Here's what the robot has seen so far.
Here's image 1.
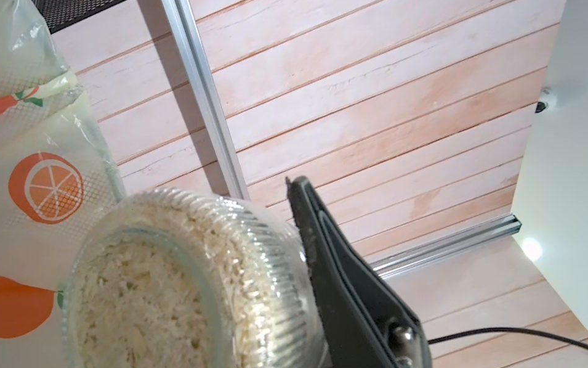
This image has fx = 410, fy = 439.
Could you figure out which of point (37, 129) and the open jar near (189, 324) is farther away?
point (37, 129)
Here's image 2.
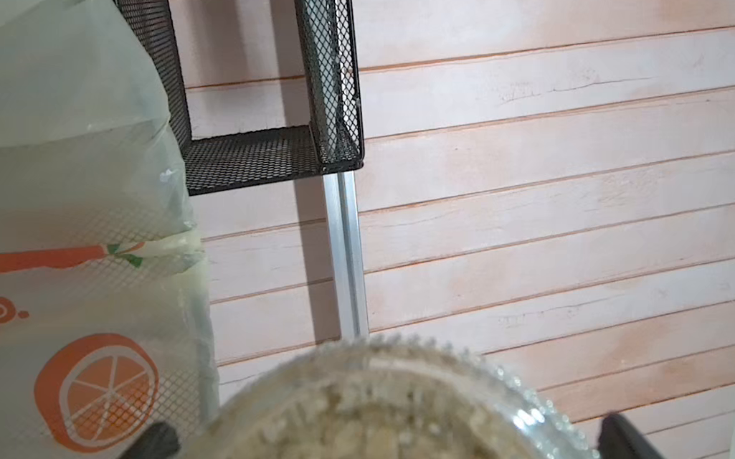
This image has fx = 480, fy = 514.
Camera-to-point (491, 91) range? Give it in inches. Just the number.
18.3
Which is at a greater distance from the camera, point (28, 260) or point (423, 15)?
point (423, 15)
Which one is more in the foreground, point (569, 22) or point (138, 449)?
point (138, 449)
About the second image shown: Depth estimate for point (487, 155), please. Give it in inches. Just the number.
19.5
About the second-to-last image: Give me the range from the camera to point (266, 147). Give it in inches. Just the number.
26.8
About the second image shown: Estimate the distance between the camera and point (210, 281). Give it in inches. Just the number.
19.7
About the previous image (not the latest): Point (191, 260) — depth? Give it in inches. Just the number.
3.7
